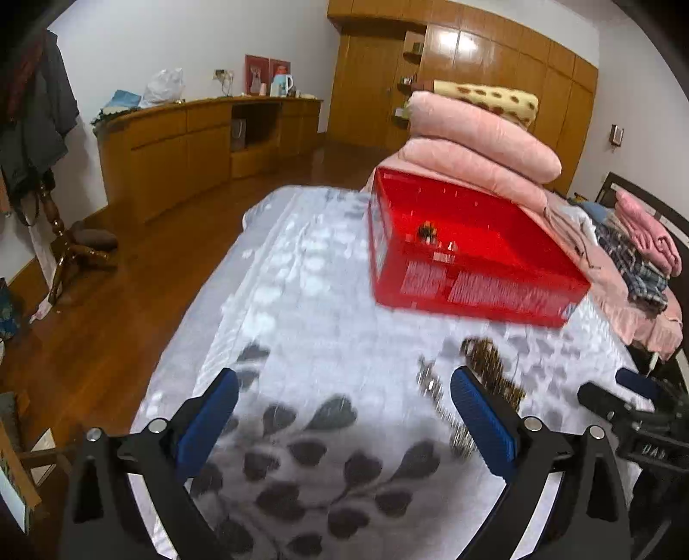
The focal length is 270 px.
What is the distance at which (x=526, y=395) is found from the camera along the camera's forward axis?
0.168 meters

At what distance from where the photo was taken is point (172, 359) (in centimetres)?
15.3

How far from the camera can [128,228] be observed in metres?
1.130

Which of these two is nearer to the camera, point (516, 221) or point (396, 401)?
point (396, 401)

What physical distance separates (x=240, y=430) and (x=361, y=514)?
8.1cm

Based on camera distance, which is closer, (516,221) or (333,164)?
(516,221)

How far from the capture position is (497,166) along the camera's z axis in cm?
79.5

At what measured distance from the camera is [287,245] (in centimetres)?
27.4

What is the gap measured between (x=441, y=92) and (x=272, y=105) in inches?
61.98

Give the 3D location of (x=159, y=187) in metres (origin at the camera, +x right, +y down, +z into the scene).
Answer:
(-0.999, -0.572, 1.089)

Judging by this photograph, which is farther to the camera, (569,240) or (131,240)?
(131,240)

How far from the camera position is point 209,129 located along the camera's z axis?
1.213 meters

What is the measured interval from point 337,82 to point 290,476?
428.4 centimetres

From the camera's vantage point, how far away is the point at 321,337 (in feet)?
0.625

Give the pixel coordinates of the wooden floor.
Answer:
[108, 302]

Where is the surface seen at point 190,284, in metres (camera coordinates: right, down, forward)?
(-0.596, -0.034, 0.902)

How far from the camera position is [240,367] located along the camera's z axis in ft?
0.523

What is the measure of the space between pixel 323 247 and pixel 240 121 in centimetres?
180.0
